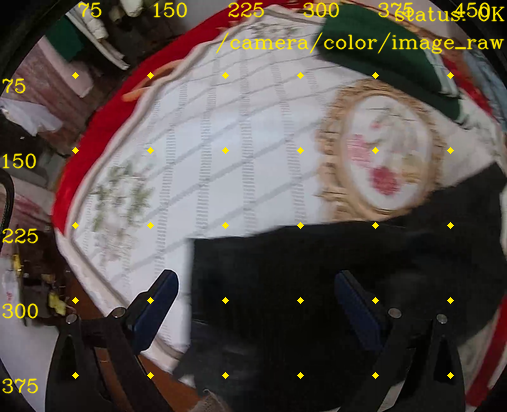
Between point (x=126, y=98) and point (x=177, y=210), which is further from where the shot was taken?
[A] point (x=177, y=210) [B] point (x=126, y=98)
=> [B] point (x=126, y=98)
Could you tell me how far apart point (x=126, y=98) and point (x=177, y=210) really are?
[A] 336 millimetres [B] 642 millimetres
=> [A] 336 millimetres
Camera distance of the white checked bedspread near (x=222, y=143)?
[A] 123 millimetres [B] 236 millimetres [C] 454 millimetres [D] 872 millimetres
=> [B] 236 millimetres
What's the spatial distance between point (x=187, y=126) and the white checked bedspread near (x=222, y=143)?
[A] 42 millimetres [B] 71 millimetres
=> [B] 71 millimetres
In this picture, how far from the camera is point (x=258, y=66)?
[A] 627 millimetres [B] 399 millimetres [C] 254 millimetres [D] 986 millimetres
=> [C] 254 millimetres
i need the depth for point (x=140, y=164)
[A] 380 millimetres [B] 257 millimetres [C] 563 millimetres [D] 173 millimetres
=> [B] 257 millimetres
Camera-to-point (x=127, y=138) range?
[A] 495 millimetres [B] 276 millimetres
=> [B] 276 millimetres
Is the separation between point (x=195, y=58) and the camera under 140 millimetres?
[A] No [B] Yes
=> [A] No
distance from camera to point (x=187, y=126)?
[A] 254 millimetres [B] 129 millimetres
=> [A] 254 millimetres
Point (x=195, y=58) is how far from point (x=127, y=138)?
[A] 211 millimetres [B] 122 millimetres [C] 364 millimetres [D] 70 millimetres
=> [A] 211 millimetres
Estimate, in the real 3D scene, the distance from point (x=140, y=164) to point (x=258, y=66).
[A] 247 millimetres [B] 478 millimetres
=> [A] 247 millimetres
